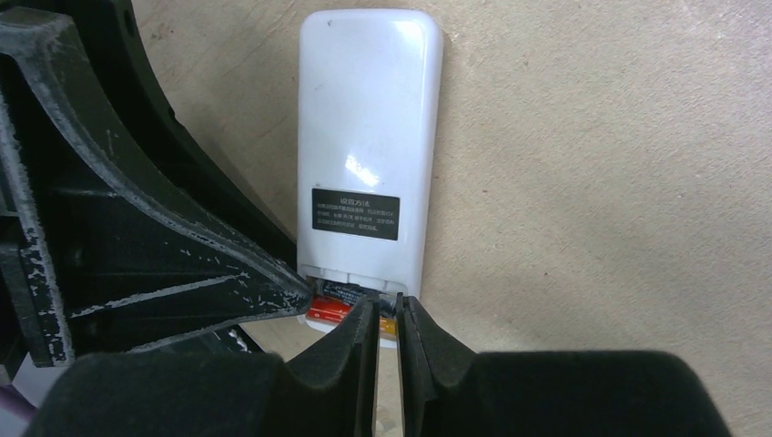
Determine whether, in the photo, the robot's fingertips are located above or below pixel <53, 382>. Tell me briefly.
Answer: The robot's fingertips appear above pixel <53, 382> in the photo.
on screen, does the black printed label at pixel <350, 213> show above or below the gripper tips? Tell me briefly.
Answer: In the 2D image, the black printed label at pixel <350, 213> is above the gripper tips.
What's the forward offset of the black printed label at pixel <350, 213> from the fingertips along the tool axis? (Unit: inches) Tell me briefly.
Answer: Approximately 1.1 inches.
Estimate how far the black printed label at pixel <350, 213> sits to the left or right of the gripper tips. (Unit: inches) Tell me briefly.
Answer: Probably 0.6 inches left.
